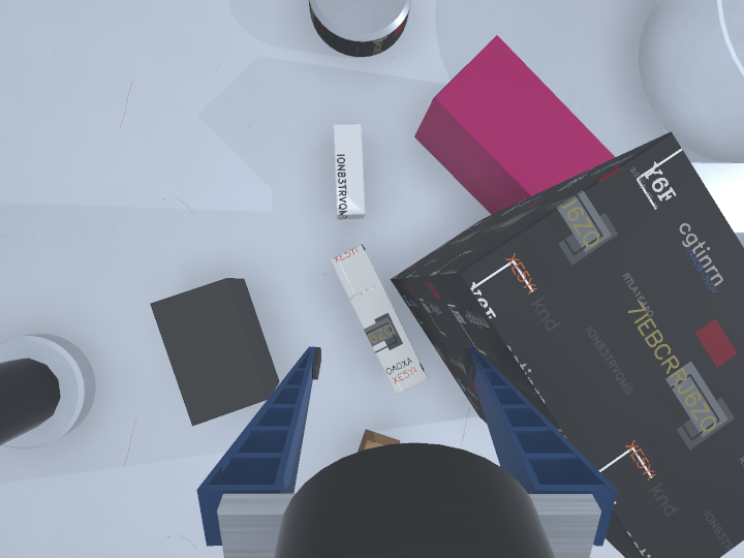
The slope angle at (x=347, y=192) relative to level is 0°.
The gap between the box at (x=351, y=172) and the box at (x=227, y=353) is 0.094 m.
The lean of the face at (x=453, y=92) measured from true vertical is 90°.
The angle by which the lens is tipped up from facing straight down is 4°.
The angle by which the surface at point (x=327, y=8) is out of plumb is 89°.
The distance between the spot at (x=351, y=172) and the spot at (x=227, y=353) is 0.171 m.
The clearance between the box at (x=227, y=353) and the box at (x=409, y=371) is 0.074 m.
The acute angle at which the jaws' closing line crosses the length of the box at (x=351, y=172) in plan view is 87°.
